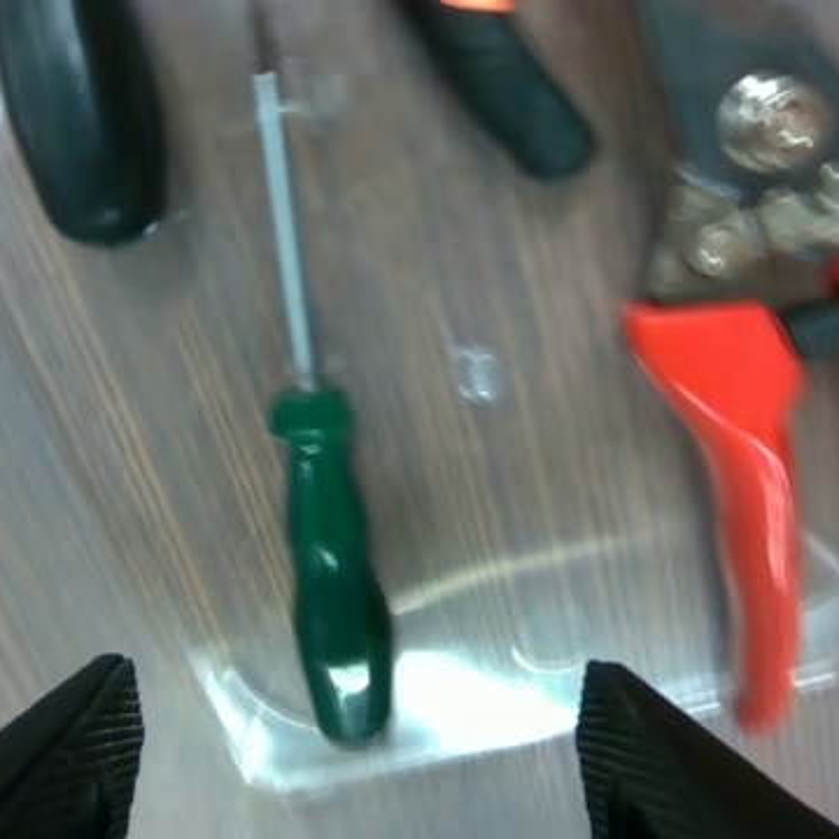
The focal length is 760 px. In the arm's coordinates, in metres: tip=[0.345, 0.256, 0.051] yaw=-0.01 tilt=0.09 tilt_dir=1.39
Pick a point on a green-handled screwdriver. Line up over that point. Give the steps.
Green-handled screwdriver: pixel (329, 581)
Spot straight below the gripper: (355, 523)
Gap right in the image ~ -0.004 m
Gap up in the image ~ -0.009 m
Image right, in the arm's axes = (cos(yaw), sin(yaw)) = (cos(-0.01), sin(-0.01)) = (1.000, -0.010)
Image up, in the arm's axes = (-sin(yaw), cos(yaw)) = (0.010, 1.000)
Move = gap right * image right + gap up * image up = -0.004 * (1.000, -0.010) + (-0.009) * (0.010, 1.000) = (-0.004, -0.009) m
Goal = tip + move = (0.345, 0.256) + (-0.004, -0.009) = (0.341, 0.247) m
Distance to move = sqrt((-0.004)**2 + (-0.009)**2) = 0.010 m
Lined up already (within 0.02 m)? 0.010 < 0.02, so yes
